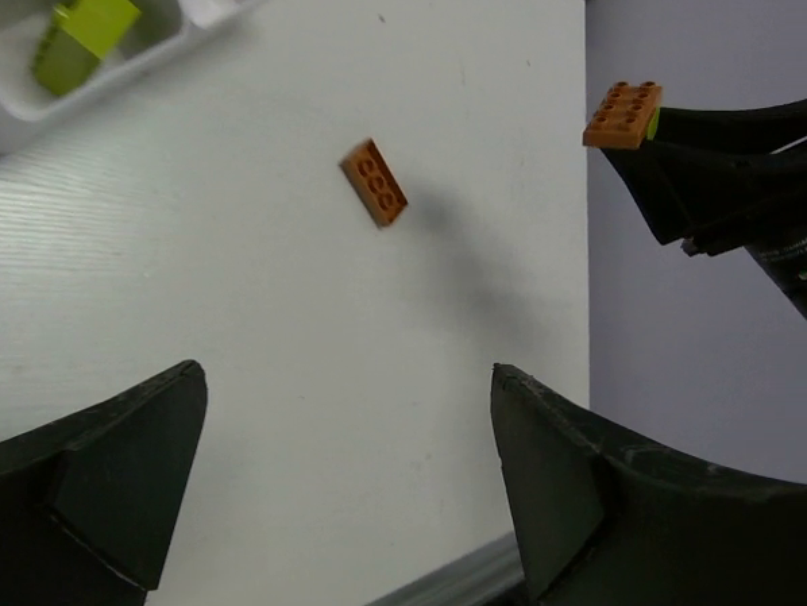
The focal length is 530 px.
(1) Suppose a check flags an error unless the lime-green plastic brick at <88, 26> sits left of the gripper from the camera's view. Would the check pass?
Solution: Yes
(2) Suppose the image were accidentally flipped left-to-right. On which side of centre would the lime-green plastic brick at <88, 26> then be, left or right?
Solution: Right
